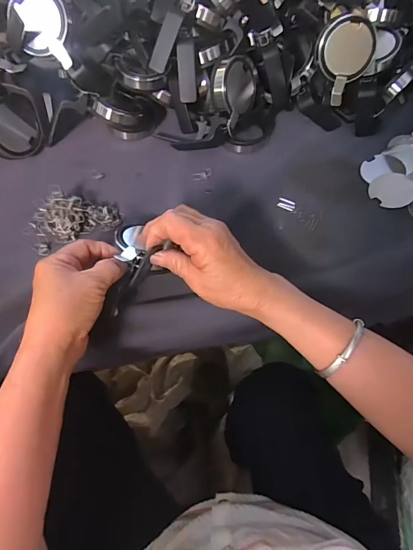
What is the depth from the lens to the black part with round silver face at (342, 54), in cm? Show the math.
Opposite edges: (376, 37), (329, 101)
Actual size across the line of sight ~ 9.8 cm
Size in pixels = sqrt((376 - 329)**2 + (101 - 37)**2) = 79 px
Focal length ~ 370 px
Depth = focal length * actual size / size in pixels = 370 * 9.8 / 79 = 45.9 cm
